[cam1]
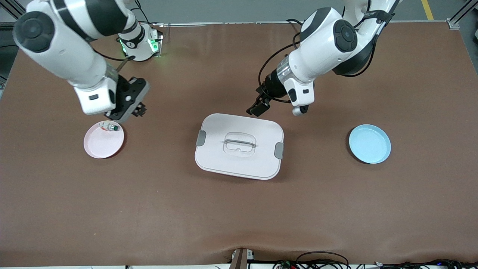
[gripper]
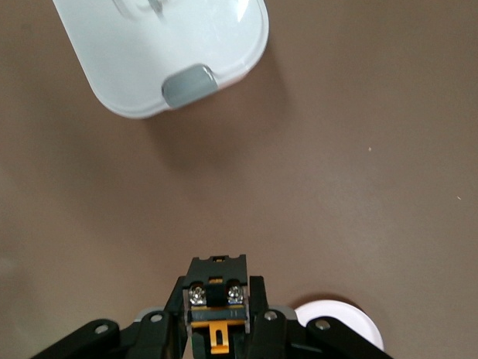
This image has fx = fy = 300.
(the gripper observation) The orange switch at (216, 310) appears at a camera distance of 126 mm.
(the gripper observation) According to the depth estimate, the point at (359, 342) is 98 mm from the camera.
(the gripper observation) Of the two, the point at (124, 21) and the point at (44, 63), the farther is the point at (44, 63).
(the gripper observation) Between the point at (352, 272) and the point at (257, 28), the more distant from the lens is the point at (352, 272).
